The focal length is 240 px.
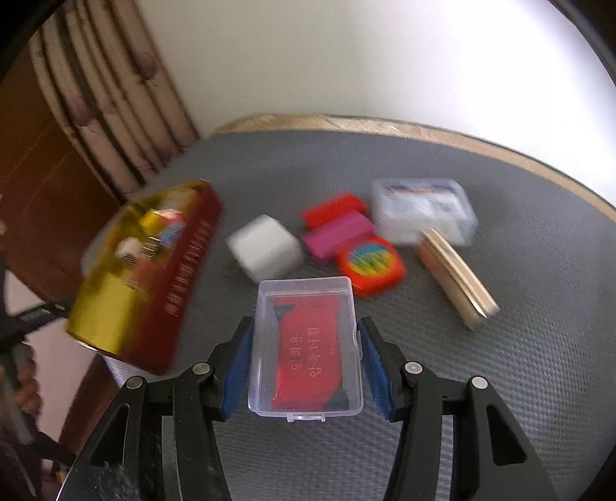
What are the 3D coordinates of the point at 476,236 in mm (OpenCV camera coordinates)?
(163, -25, 186)

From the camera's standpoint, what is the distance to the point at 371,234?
0.20m

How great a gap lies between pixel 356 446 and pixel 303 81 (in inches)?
23.77

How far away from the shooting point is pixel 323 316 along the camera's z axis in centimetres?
11.0

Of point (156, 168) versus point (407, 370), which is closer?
point (407, 370)

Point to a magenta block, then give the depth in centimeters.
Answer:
(339,233), 20.6 centimeters

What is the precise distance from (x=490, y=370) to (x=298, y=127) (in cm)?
49.7

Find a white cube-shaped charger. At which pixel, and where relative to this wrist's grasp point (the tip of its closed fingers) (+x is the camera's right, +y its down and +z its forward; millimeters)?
(266, 246), offset (-37, -50, 71)

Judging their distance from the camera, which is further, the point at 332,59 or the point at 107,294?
the point at 332,59

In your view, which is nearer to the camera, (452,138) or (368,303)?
(368,303)

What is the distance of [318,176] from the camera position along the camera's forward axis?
30.1 centimetres

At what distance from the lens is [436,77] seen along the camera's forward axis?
0.27 meters

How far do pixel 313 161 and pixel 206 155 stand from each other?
12.04 inches

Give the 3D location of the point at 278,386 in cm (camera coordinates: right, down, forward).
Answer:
(-1.3, 5.3, 9.2)

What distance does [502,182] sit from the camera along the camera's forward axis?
21.7 centimetres

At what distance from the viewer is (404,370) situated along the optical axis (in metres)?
0.07

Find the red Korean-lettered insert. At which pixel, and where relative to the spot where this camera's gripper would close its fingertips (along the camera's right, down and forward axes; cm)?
[305, 347], offset (-0.2, 0.1, -2.8)

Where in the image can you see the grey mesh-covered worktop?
(539, 347)

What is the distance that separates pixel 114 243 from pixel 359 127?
45.6cm

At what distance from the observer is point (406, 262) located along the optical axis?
189 mm

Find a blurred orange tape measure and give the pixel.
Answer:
[369,264]

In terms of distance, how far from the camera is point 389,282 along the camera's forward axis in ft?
0.56

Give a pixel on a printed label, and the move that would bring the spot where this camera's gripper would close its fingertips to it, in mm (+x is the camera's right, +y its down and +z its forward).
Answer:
[423,208], offset (95, -81, 49)
